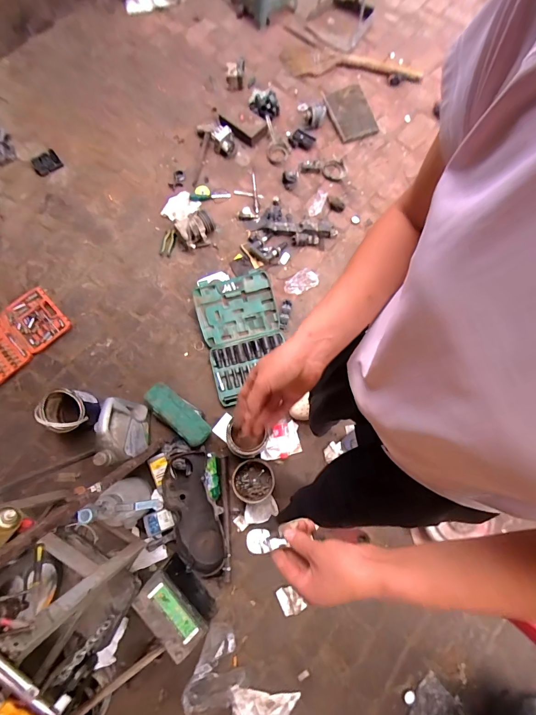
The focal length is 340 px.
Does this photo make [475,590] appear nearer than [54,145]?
Yes

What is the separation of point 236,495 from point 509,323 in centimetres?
119.9

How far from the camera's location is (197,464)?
122.4 cm

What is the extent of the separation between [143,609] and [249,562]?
361 mm

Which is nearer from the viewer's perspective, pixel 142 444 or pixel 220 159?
pixel 142 444

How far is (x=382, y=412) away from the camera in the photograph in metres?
0.38

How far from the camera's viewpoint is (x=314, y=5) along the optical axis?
192.6 centimetres

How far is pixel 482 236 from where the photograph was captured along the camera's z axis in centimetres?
20.7

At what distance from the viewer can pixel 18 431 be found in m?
1.30

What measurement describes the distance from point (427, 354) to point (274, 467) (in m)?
1.13

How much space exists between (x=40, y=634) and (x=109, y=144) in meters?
1.74

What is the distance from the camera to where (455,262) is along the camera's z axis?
227mm

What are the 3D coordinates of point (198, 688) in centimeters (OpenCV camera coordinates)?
(-22.7, 107.2, 110.0)

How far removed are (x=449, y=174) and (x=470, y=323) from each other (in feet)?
0.38

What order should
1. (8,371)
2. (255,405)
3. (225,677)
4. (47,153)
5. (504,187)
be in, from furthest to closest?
(47,153), (8,371), (225,677), (255,405), (504,187)

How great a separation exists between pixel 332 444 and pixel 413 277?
1.14 meters

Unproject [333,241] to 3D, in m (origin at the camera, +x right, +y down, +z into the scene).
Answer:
(0.300, -0.534, 1.558)

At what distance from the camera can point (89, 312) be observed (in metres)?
1.39

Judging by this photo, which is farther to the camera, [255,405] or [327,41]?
[327,41]

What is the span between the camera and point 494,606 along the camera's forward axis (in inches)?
11.84

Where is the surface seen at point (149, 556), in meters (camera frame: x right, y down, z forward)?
(-0.417, 0.699, 1.193)

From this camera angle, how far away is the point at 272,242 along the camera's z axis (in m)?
1.51

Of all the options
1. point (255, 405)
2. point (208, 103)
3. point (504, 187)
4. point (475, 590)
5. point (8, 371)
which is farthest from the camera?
point (208, 103)
